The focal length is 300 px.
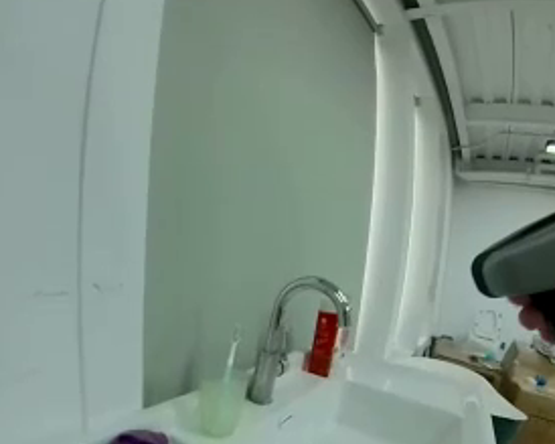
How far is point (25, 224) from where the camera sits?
0.27 meters

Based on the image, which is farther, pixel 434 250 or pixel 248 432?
pixel 434 250

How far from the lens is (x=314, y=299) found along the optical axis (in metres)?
1.18

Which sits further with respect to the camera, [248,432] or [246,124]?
[246,124]

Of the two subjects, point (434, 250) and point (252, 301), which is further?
point (434, 250)

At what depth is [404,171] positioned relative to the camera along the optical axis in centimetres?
184.6

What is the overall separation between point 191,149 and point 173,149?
5.1cm

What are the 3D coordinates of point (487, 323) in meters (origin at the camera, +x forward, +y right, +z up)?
(3.340, 2.559, -1.016)

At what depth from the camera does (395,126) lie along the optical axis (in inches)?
75.43

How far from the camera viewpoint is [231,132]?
796 mm

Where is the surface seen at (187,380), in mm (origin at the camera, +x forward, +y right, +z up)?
(626, -205, -365)

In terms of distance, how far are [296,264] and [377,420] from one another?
0.56 metres

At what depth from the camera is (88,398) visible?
11.67 inches

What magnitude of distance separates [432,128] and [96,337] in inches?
129.12

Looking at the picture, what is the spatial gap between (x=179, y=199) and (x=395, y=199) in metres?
1.49

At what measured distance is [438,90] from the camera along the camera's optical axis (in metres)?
3.08

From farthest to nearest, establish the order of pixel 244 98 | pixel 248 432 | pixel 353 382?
pixel 244 98
pixel 353 382
pixel 248 432

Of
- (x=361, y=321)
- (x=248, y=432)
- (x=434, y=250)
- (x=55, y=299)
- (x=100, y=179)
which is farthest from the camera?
(x=434, y=250)

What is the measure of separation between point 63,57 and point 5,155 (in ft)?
0.47

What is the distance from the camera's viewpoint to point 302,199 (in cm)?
110.7

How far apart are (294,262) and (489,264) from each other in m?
0.91

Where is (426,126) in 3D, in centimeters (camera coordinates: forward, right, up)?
(294.4, 137.7, 92.6)

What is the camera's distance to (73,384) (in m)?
0.28
